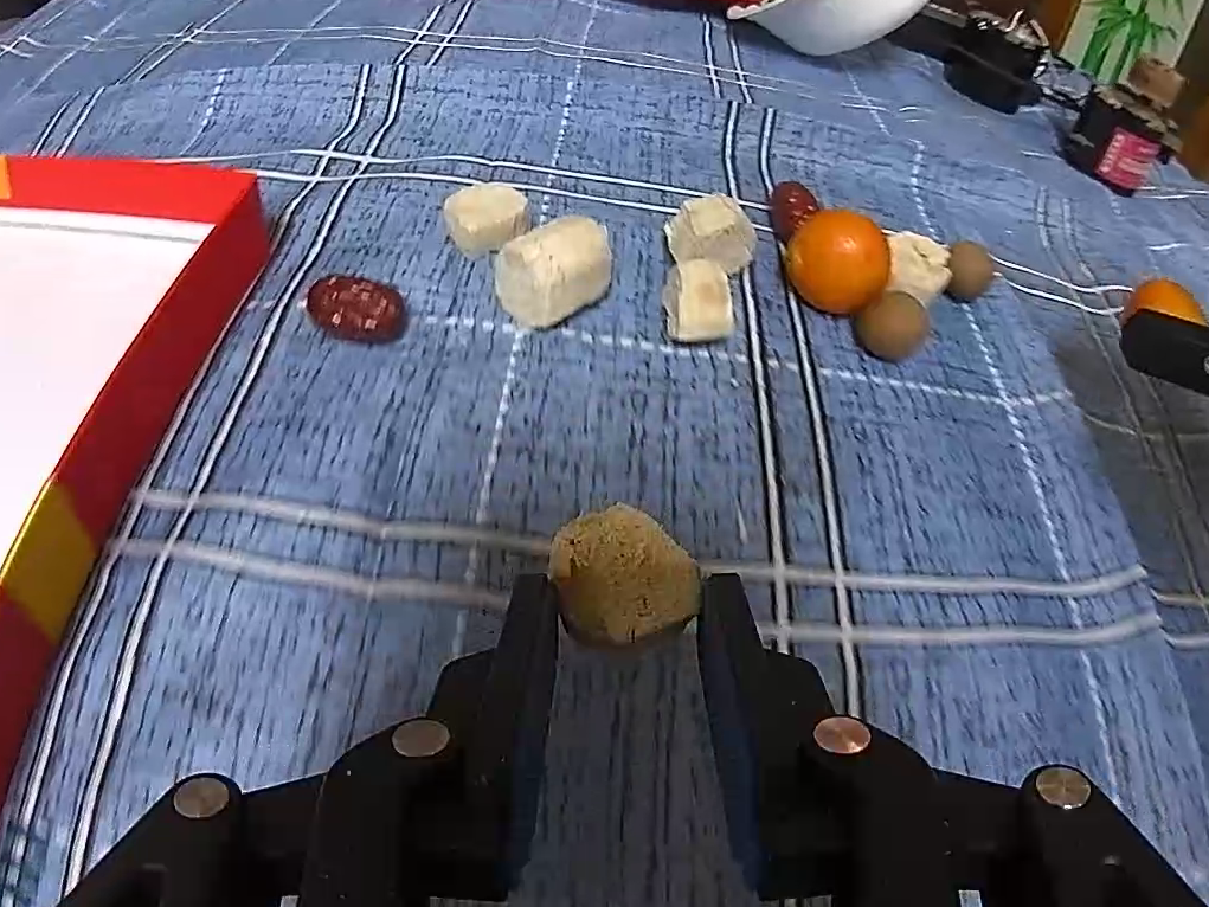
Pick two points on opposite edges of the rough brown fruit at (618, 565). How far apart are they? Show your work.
Real span ≈ 2.5 cm
Opposite edges: (592, 511), (654, 641)
Span in pixels = sqrt((654 - 592)^2 + (641 - 511)^2) = 144 px
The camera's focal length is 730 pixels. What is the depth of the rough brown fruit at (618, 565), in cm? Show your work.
Depth = focal length * real span / span in pixels = 730 * 2.5 / 144 = 12.7 cm
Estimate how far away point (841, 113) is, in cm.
34.0
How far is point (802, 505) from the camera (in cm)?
17.6
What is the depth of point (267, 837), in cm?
6.4
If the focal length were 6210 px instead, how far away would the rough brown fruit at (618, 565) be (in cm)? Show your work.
Depth = focal length * real span / span in pixels = 6210 * 2.5 / 144 = 107.8 cm
